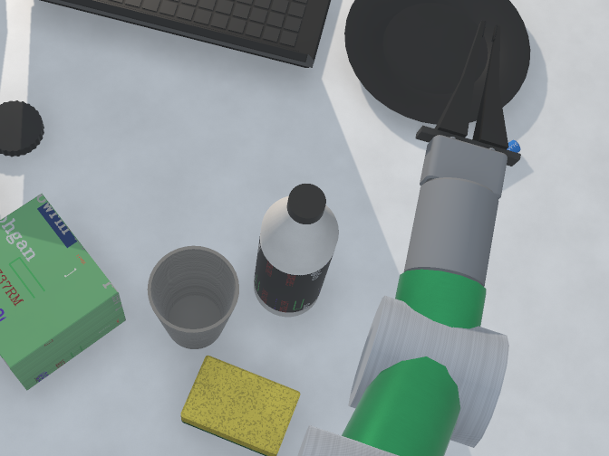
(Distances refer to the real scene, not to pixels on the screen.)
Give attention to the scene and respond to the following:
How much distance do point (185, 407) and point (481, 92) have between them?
0.46 m

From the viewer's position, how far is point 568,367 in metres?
0.96

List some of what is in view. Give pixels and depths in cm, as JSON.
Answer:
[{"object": "plate", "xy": [432, 52], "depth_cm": 107.9}, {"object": "cap", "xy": [14, 128], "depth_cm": 99.1}, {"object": "cup", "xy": [193, 295], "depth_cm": 95.2}, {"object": "bottle", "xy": [294, 251], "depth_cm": 81.0}]

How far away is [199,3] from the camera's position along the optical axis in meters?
1.06

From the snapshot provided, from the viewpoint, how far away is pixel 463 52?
108.2cm

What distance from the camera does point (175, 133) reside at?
3.343 feet

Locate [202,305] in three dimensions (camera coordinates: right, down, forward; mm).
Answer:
(-98, 75, 950)

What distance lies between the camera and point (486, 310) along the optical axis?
0.98 m

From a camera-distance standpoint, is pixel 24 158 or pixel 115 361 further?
pixel 24 158

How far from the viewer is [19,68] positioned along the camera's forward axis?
1.03 metres

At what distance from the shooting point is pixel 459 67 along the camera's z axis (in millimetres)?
1075

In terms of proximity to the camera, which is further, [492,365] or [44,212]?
[44,212]

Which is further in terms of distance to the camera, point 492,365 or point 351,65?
point 351,65

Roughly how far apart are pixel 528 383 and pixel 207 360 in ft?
1.02

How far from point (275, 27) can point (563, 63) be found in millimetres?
321

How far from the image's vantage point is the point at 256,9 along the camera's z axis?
106.8 centimetres

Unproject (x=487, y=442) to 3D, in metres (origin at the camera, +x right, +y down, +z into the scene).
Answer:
(0.172, 0.202, 0.930)

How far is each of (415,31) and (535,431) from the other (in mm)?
447
